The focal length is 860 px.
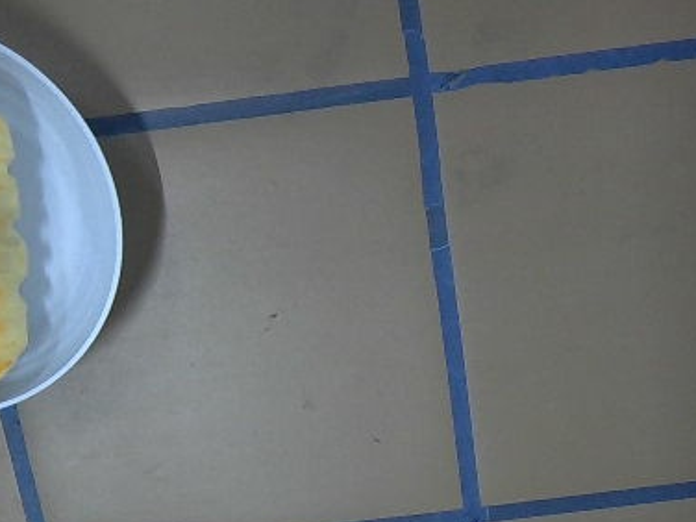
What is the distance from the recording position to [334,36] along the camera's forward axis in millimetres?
438

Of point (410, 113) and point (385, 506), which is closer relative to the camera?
point (410, 113)

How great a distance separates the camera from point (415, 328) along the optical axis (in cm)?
46.1

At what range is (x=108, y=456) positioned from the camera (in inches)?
19.35

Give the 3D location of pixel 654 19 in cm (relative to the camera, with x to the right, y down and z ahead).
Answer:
(15.2, -12.1, 42.0)

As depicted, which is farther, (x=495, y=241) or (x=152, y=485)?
(x=152, y=485)

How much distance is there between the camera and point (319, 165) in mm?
450

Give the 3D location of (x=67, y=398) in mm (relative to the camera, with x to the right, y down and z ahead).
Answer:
(-152, 76, 488)

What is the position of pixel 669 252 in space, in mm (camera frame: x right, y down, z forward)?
(169, -5, 440)

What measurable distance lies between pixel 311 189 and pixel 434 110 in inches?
2.96

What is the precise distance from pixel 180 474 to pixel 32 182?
175 mm

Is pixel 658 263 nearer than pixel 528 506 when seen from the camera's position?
Yes

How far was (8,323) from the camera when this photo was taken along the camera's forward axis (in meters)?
0.450

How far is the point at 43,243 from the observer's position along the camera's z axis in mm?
471

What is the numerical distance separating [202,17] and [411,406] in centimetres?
22.8

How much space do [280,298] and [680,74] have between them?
0.237 m

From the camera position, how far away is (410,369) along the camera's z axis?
1.526 feet

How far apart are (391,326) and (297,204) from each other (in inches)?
3.21

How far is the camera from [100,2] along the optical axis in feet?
1.467

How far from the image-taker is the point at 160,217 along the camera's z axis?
464 millimetres

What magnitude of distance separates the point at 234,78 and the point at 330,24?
56mm
